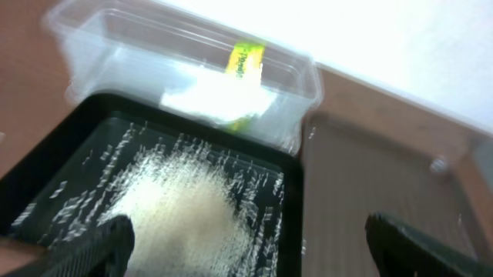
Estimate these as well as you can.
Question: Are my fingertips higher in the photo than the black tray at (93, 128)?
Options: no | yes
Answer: no

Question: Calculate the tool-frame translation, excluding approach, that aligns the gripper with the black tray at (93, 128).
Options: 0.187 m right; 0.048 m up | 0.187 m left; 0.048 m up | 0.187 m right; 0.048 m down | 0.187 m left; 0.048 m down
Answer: 0.187 m left; 0.048 m down

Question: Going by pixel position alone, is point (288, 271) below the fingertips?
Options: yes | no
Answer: yes

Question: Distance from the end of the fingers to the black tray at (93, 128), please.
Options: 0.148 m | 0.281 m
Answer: 0.281 m

